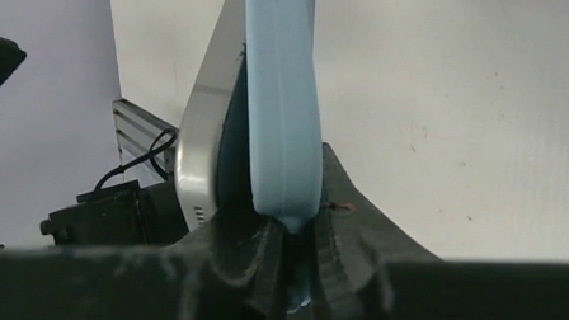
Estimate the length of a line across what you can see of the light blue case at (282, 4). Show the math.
Real size ≈ 1.3 cm
Endpoints: (246, 3), (314, 6)
Size in pixels = √((314 − 246)² + (6 − 3)²) = 68 px
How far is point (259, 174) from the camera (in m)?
0.087
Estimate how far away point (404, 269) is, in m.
0.033
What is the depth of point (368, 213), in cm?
9.4
